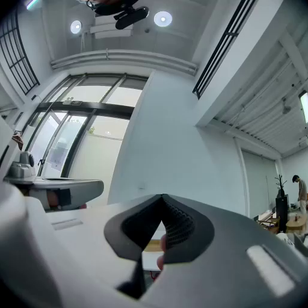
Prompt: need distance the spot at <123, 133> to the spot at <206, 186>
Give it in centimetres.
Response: 161.2

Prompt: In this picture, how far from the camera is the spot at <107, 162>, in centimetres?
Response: 138.0

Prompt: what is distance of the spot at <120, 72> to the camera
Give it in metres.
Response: 2.304

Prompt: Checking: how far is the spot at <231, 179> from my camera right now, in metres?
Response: 1.240

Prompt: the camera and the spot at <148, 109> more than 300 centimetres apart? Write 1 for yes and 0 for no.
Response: 0

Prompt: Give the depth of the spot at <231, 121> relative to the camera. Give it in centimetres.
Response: 145.7

